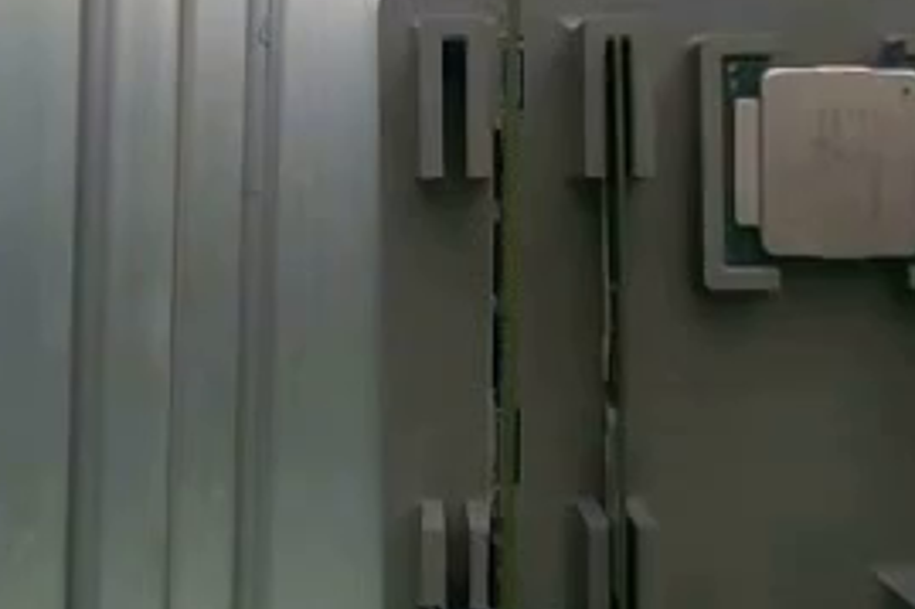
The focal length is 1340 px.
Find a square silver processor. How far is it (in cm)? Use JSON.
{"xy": [838, 127], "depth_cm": 30.0}
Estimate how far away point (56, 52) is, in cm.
31.6
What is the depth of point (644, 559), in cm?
29.3
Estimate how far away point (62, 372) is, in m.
0.314
